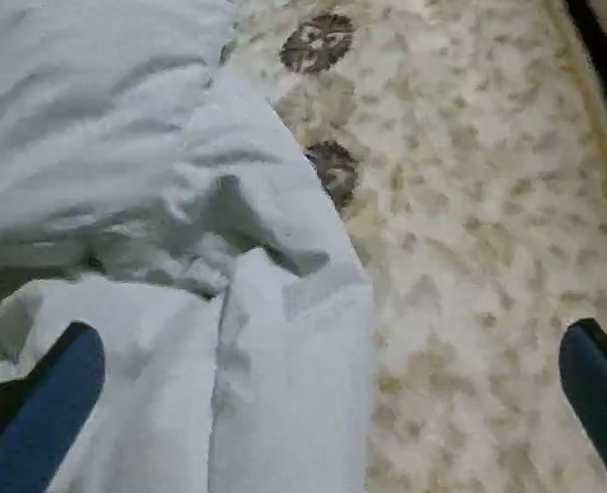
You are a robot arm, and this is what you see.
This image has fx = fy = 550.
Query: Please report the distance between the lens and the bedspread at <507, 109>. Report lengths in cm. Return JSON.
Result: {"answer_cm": 22.9}
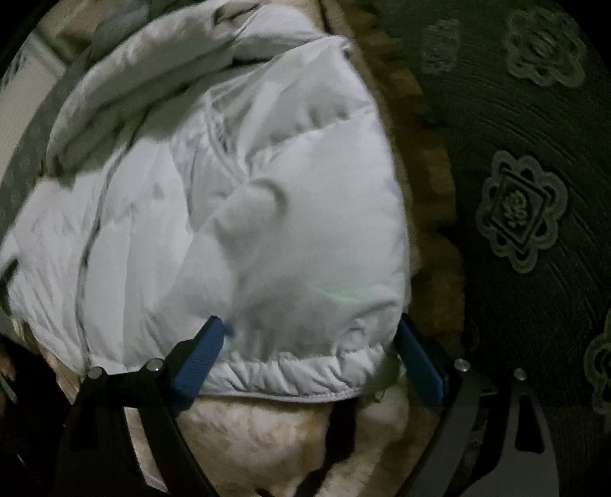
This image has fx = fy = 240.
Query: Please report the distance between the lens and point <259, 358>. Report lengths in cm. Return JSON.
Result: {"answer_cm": 11.0}
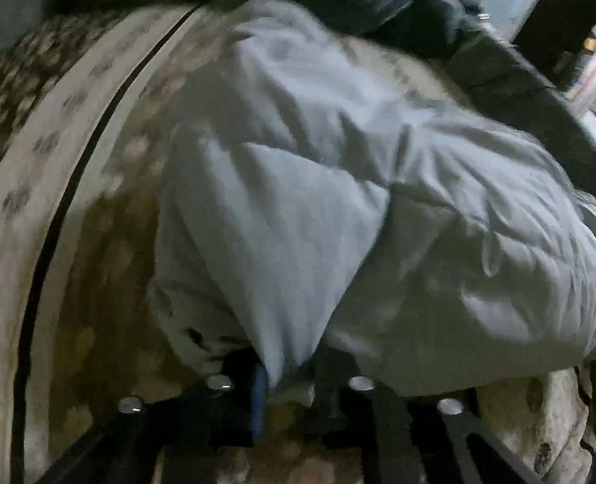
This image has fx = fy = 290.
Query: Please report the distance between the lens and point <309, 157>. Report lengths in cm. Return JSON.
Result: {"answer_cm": 10.7}
